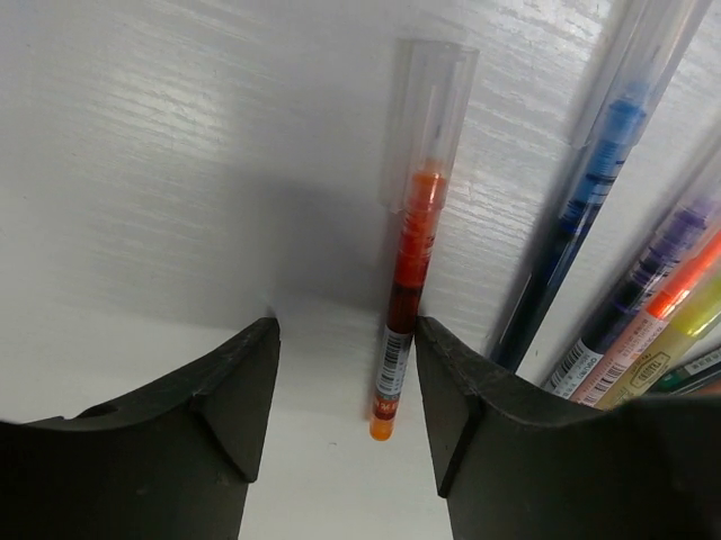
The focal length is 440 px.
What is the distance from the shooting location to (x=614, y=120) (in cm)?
11.2

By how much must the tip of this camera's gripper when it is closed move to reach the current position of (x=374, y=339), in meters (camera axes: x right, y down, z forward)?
(0.010, 0.006, 0.005)

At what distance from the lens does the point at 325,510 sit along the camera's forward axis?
22.0 cm

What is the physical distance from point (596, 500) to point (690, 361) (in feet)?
0.531

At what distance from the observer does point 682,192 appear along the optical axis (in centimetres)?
12.6

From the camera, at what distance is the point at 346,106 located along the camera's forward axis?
109mm

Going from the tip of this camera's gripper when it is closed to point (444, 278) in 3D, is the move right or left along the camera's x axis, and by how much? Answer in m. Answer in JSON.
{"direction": "right", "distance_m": 0.031}

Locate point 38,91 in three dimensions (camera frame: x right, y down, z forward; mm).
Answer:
(-78, -44, 105)

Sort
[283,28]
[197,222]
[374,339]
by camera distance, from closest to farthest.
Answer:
[283,28], [197,222], [374,339]

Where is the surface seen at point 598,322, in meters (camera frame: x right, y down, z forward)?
(0.080, 0.016, 0.149)

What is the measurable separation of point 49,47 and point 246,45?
0.045 metres

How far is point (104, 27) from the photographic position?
97 mm

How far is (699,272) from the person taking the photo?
138 millimetres

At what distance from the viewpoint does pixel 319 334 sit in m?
0.152

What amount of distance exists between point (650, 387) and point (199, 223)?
17.7 cm

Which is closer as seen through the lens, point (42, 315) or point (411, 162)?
point (411, 162)

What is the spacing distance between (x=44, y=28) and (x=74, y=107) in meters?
0.017

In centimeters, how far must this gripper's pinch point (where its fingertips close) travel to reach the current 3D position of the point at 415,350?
2.7

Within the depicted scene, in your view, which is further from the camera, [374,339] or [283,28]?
[374,339]

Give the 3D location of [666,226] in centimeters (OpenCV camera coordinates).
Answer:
(9.1, -1.5, 13.1)

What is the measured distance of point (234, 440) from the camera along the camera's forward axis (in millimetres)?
103

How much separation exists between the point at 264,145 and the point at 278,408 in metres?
0.106

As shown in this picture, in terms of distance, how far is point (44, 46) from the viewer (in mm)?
99

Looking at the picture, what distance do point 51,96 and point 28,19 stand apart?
0.016 m

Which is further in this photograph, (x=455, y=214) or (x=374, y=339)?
(x=374, y=339)

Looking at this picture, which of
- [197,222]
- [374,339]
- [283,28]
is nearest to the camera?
[283,28]

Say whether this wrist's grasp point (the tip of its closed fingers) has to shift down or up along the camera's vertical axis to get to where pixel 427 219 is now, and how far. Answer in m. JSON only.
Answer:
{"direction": "up", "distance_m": 0.032}
